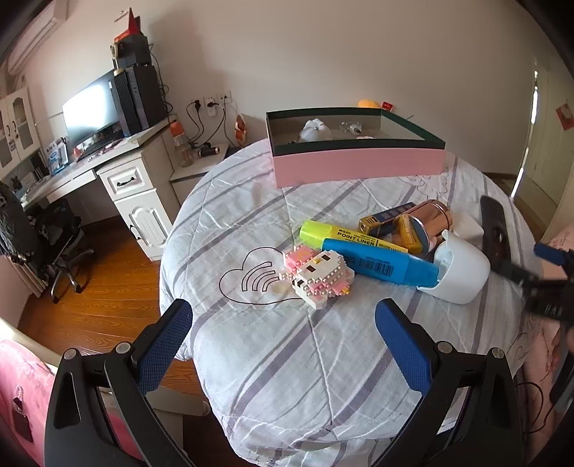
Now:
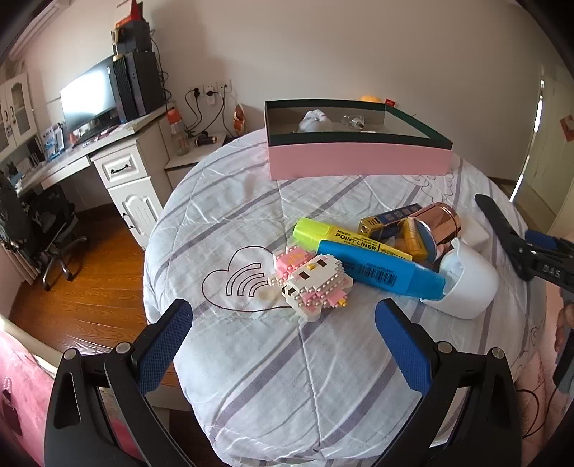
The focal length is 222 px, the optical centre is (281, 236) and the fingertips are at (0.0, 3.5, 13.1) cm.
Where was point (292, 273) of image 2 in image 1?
[300, 268]
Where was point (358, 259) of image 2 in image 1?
[358, 254]
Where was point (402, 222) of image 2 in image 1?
[397, 220]
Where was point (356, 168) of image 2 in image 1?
[354, 173]
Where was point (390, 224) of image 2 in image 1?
[386, 222]
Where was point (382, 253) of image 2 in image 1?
[380, 248]
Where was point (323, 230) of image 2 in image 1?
[326, 230]
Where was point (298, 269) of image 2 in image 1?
[305, 264]
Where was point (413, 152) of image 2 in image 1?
[408, 154]
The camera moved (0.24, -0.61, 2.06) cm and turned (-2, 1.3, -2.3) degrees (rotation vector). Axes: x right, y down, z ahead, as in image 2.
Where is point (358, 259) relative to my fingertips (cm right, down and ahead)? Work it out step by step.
Same point in image 1: (358, 254)
Lens distortion: too large to triangulate
Estimated depth ≈ 14.9 cm
Right of the camera ≈ 5.4 cm
Down from the camera ≈ 1.6 cm
Offset = (right, down, depth) - fingertips = (5.4, 1.6, 14.9) - (0.0, 3.5, 13.1) = (5.4, -1.9, 1.8) cm
Between the fingers? no
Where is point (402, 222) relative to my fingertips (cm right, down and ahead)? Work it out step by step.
Same point in image 1: (397, 220)
Lens distortion: significant, but it mostly cancels in the depth
Without the rotation = (397, 220) rotated by (2, -1.3, 2.3) degrees = (392, 217)
Disparity in x = 392 - 402 = -10 px
Pixels from centre = 392 - 281 = 111 px
Depth = (focal length · move right - pixels from centre · move ahead) / disparity = (222 · 0.24 - 111 · 2.06) / (-10) = (53.28 - 228.66) / (-10) = -175.38 / (-10) = 17.5 cm
Right of the camera ≈ 10.6 cm
Down from the camera ≈ -1.2 cm
Offset = (right, down, depth) - fingertips = (10.6, -1.2, 17.5) - (0.0, 3.5, 13.1) = (10.6, -4.7, 4.4) cm
Between the fingers? no
